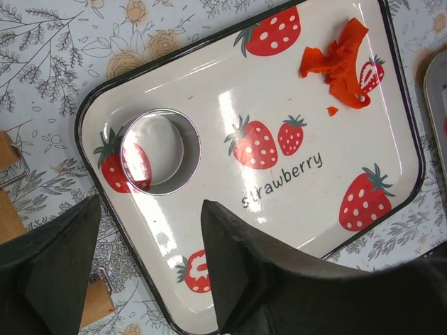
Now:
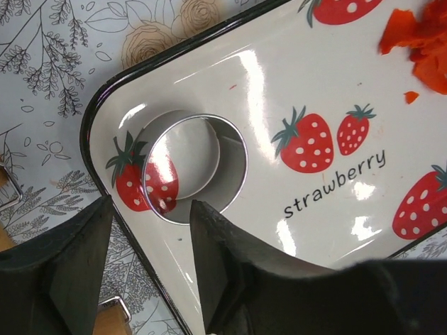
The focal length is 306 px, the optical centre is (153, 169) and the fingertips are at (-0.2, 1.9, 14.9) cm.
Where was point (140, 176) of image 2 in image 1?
[121, 164]
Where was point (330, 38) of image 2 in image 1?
[262, 65]
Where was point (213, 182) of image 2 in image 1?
[180, 171]
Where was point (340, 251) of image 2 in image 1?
[297, 240]
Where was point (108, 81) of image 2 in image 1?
[96, 87]
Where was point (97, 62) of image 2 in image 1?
[89, 77]
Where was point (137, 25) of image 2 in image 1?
[117, 52]
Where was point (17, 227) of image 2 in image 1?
[21, 203]
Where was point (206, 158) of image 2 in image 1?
[172, 152]
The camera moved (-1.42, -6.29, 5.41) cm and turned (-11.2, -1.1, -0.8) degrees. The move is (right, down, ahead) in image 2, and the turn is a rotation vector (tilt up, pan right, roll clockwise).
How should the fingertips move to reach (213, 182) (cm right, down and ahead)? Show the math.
Match in image 1: (180, 171)
Lens distortion: small
Without the rotation = (180, 171) rotated by (11.2, 1.1, 0.8) degrees = (187, 111)
Parallax in y = 111 - 182 = -71 px
Pixels from centre = 111 - 169 = -58 px
Depth = (focal length · move down - pixels from centre · move ahead) / parallax = (306 · (-6.29) - (-58) · 5.41) / (-71) = (-1924.74 - (-313.78)) / (-71) = -1610.96 / (-71) = 22.7 cm
Right of the camera = (x - centre x) · depth / focal length = (213 - 153) · 22.7 / 306 = 4.5 cm
Down from the camera = (y - centre y) · depth / focal length = (182 - 169) · 22.7 / 306 = 1.0 cm
Offset = (right, down, depth) - fingertips = (4.5, 1.0, 22.7) - (-0.2, 1.9, 14.9) = (4.7, -0.9, 7.8) cm
Would closing now pinch that exact spot? no
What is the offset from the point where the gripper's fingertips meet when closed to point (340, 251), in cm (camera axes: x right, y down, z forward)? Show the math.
Match in image 1: (297, 240)
Lens distortion: small
Without the rotation = (297, 240) rotated by (11.2, 1.1, 0.8) degrees = (300, 181)
Parallax in y = 181 - 251 = -70 px
Pixels from centre = 181 - 169 = 12 px
Depth = (focal length · move down - pixels from centre · move ahead) / parallax = (306 · (-6.29) - 12 · 5.41) / (-70) = (-1924.74 - 64.92) / (-70) = -1989.66 / (-70) = 28.4 cm
Right of the camera ≈ 17.7 cm
Down from the camera ≈ 7.7 cm
Offset = (right, down, depth) - fingertips = (17.7, 7.7, 28.4) - (-0.2, 1.9, 14.9) = (17.9, 5.8, 13.5) cm
Would closing now pinch that exact spot? no
